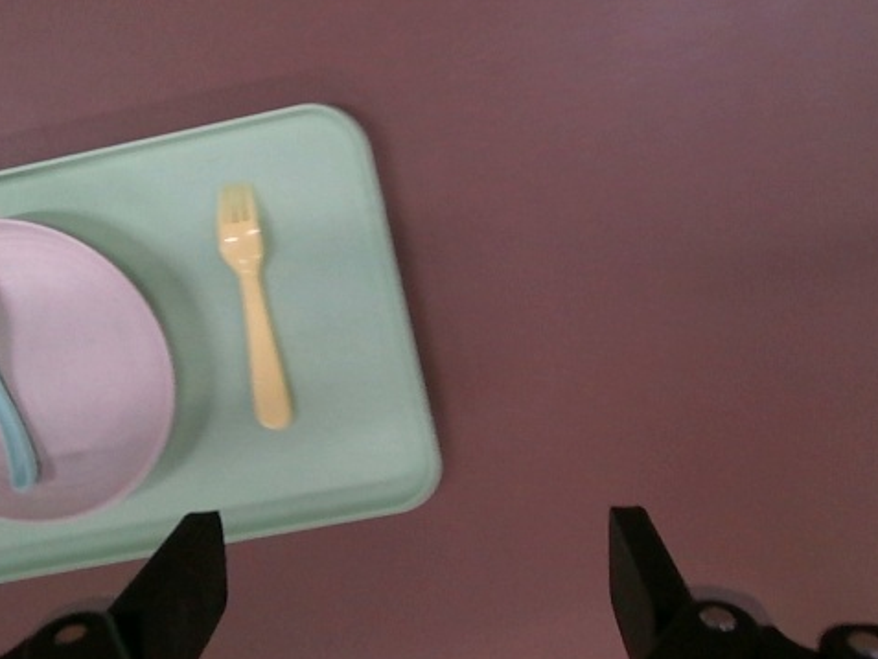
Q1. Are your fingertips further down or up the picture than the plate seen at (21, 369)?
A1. down

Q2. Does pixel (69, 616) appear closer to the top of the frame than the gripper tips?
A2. no

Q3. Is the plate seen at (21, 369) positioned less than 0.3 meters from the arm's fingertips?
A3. no

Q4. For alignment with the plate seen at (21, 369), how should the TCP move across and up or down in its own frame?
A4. left 0.269 meters / down 0.038 meters

